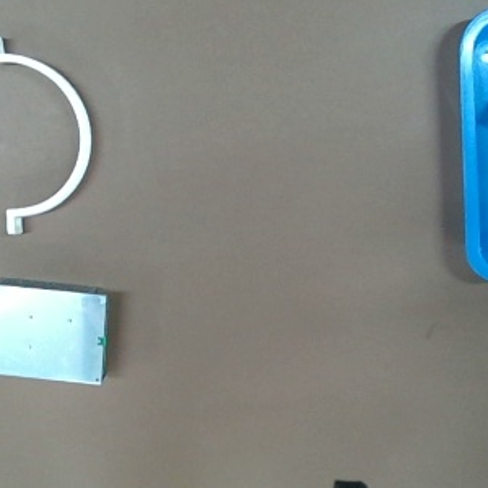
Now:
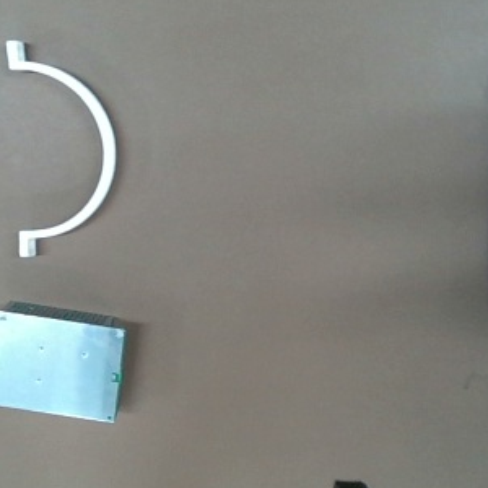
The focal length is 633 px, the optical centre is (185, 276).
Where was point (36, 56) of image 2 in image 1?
[15, 49]
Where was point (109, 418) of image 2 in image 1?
[97, 380]
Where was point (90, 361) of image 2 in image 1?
[76, 327]
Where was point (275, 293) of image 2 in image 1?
[245, 257]
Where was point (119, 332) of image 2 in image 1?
[102, 299]
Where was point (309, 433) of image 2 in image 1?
[285, 388]
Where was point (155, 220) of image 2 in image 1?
[130, 194]
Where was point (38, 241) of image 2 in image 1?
[24, 219]
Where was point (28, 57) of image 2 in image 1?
[7, 50]
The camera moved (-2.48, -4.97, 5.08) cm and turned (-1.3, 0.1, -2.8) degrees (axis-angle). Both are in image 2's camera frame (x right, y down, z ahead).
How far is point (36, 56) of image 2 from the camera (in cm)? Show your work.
Match in image 1: (15, 49)
Lens distortion: small
With the camera's turn undone = (15, 49) rotated by (1.3, -0.1, 2.8) degrees = (24, 24)
Disparity in y = 24 - 56 = -32 px
Pixels from centre = 24 - 276 = -252 px
Depth = (focal length × move down - pixels from centre × move ahead) / disparity = (633 × (-4.97) - (-252) × 5.08) / (-32) = (-3146.01 - (-1280.16)) / (-32) = -1865.85 / (-32) = 58.3 cm
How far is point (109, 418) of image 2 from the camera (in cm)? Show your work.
Match in image 1: (97, 380)
Lens distortion: small
With the camera's turn undone = (97, 380) rotated by (1.3, -0.1, 2.8) degrees = (92, 361)
Disparity in y = 361 - 418 = -57 px
Pixels from centre = 361 - 276 = 85 px
Depth = (focal length × move down - pixels from centre × move ahead) / disparity = (633 × (-4.97) - 85 × 5.08) / (-57) = (-3146.01 - 431.8) / (-57) = -3577.81 / (-57) = 62.8 cm
